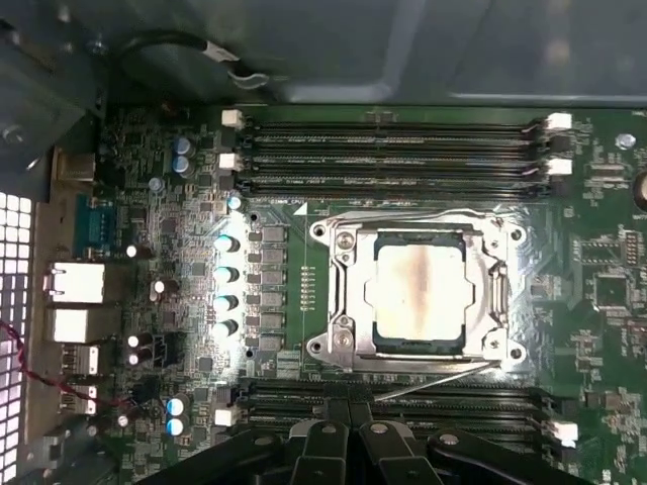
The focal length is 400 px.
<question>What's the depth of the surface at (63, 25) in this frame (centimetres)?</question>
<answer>14 centimetres</answer>
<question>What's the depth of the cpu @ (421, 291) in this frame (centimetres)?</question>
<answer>19 centimetres</answer>
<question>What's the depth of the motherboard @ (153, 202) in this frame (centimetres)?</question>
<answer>20 centimetres</answer>
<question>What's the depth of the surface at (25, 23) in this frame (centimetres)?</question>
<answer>12 centimetres</answer>
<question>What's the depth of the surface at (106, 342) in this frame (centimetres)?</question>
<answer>19 centimetres</answer>
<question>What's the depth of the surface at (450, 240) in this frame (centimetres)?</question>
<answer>19 centimetres</answer>
